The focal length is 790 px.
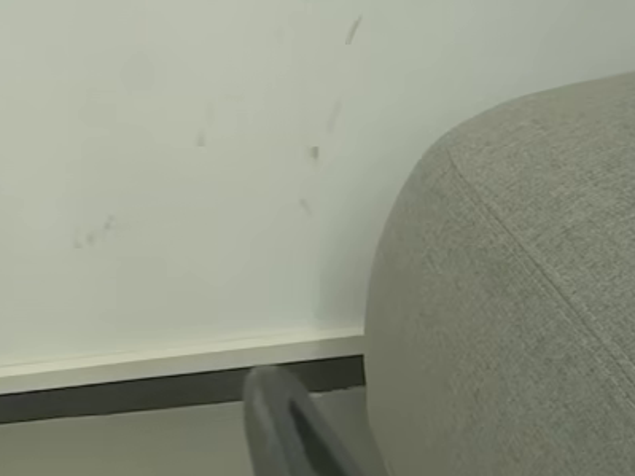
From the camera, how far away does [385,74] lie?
0.641 meters

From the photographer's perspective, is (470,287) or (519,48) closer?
(470,287)

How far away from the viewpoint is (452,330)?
42.4cm

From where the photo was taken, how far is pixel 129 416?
2.448 ft

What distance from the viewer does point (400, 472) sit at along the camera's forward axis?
0.500m

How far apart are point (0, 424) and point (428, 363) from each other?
49.2cm

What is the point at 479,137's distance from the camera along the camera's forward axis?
491 millimetres

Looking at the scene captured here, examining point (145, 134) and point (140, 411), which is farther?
point (140, 411)

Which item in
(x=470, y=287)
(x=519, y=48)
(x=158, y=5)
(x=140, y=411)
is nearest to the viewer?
(x=470, y=287)

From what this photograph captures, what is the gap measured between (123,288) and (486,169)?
0.352 m

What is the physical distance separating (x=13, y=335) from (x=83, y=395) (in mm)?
97

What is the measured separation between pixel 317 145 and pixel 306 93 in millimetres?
44

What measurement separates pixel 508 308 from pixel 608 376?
0.070 m

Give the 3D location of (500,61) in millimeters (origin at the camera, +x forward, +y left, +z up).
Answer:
(653, -130, 128)

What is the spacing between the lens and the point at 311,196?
67.5cm

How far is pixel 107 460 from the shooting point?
2.275ft

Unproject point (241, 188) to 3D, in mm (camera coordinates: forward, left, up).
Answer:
(662, 64, 41)

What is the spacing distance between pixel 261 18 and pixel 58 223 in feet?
0.758

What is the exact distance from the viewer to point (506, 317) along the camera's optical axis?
0.387 metres

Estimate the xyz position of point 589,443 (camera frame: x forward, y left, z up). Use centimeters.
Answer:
(31.7, -10.2, -7.9)

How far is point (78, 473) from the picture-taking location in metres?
0.679

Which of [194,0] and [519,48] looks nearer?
[194,0]

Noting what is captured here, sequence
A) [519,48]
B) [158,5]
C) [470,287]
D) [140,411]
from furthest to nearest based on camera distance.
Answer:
[140,411], [519,48], [158,5], [470,287]
